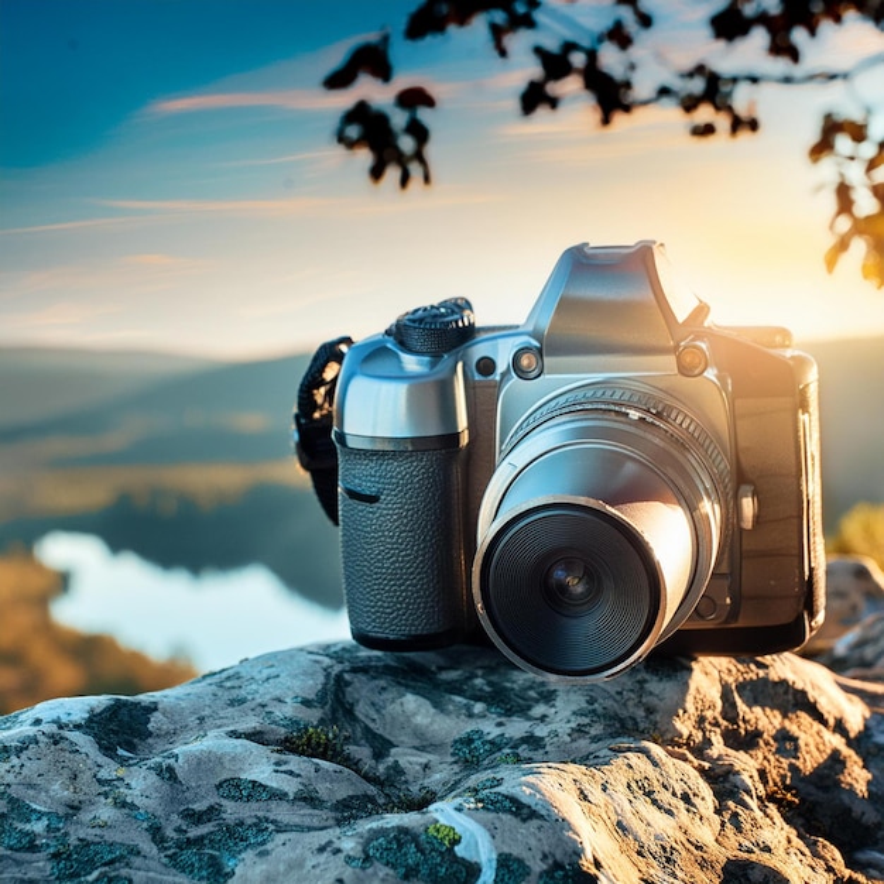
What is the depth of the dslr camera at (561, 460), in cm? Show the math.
Opposite edges: (295, 453), (820, 453)
Physical span ≈ 13.4 cm
Apparent span = 820 - 295 = 525 px
Focal length ≈ 1270 px
Distance = focal length * physical span / apparent span = 1270 * 13.4 / 525 = 32.4 cm
